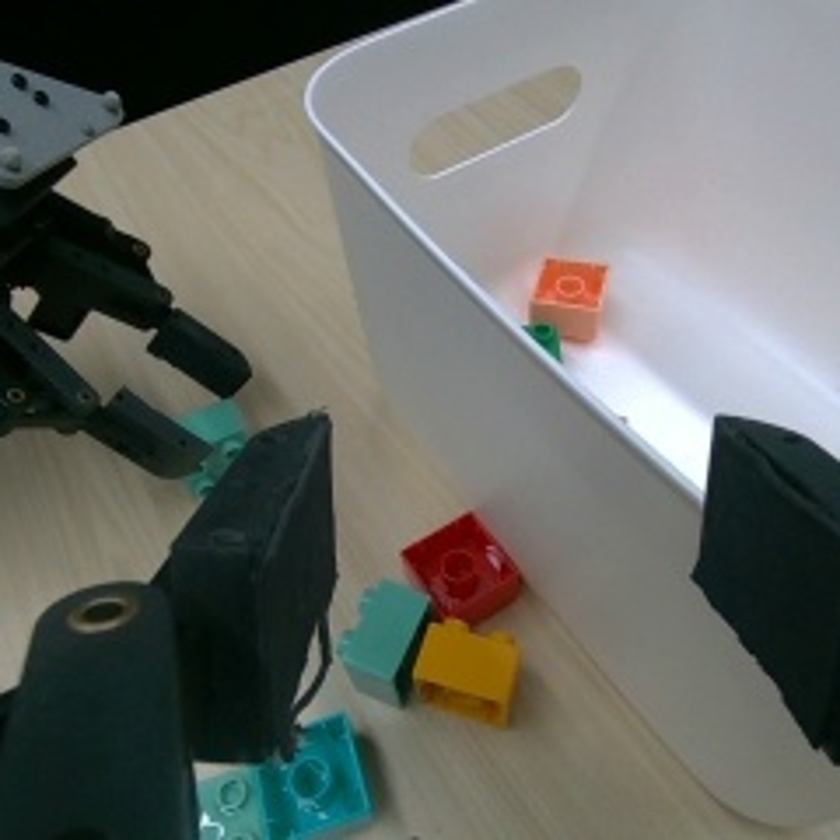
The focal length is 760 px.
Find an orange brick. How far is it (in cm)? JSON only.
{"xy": [568, 299], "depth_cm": 34.5}
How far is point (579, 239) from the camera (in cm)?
37.4
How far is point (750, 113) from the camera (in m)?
0.301
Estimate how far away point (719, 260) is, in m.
0.352
